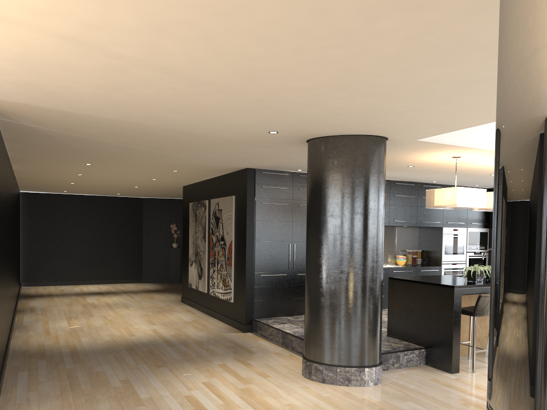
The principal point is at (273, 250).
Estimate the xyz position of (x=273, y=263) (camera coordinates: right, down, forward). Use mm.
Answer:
(5, 226, 8020)

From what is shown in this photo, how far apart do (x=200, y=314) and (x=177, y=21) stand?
7575 mm

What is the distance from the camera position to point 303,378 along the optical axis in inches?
214

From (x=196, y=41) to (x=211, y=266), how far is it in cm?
679

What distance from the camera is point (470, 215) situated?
1014 cm

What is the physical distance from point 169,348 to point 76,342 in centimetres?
148

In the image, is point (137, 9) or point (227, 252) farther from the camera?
point (227, 252)

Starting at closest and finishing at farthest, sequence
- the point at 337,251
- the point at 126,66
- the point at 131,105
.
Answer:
the point at 126,66
the point at 131,105
the point at 337,251

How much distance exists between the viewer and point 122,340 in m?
7.17

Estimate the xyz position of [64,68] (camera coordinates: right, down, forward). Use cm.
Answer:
(-139, -121, 312)

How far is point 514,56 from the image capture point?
0.44 meters

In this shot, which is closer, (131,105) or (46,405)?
(131,105)

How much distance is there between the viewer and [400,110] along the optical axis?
4.04 metres

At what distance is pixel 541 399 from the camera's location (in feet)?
1.26

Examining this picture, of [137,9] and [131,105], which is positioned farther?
[131,105]

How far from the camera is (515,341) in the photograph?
43 cm

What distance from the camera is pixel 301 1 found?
218cm

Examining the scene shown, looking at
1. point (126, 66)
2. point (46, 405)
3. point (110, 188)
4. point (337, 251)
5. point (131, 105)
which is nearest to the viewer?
point (126, 66)

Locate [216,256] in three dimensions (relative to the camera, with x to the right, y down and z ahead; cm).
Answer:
(-108, 12, 896)

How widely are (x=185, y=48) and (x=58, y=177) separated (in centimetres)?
794

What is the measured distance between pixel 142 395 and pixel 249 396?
3.54ft

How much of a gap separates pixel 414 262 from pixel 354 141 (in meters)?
5.74

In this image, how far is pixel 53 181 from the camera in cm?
1043
